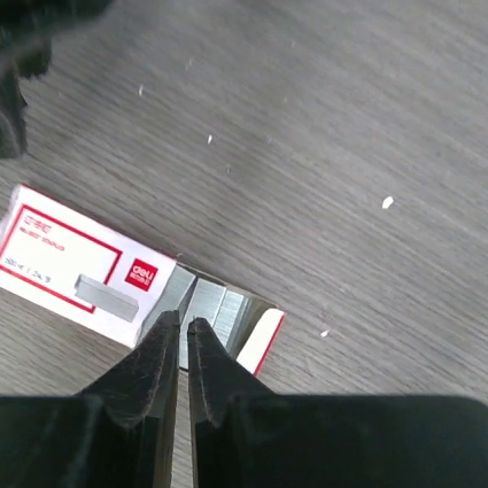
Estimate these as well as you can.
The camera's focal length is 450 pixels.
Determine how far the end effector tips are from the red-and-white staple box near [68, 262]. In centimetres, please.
5.4
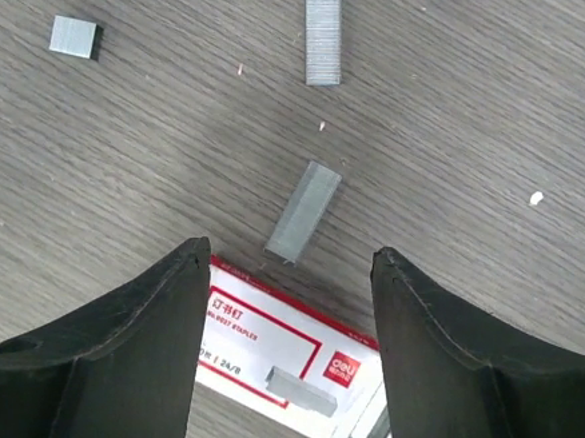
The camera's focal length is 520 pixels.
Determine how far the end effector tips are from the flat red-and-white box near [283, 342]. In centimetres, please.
4.3
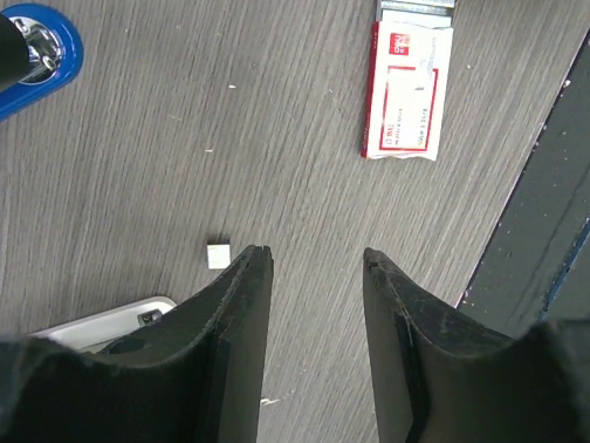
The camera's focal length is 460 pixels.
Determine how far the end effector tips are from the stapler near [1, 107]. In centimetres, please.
16.6
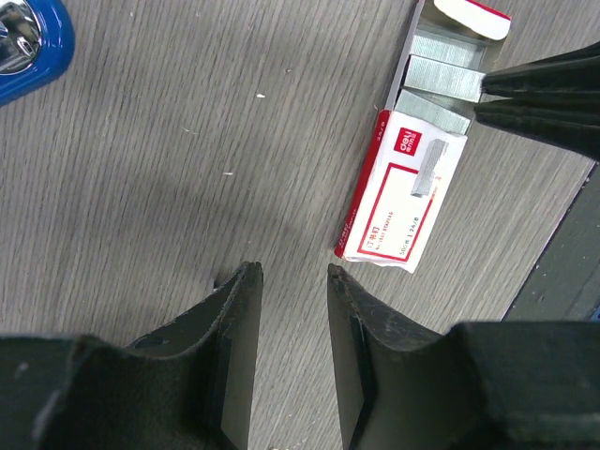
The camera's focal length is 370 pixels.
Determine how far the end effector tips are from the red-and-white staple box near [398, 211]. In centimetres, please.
5.5
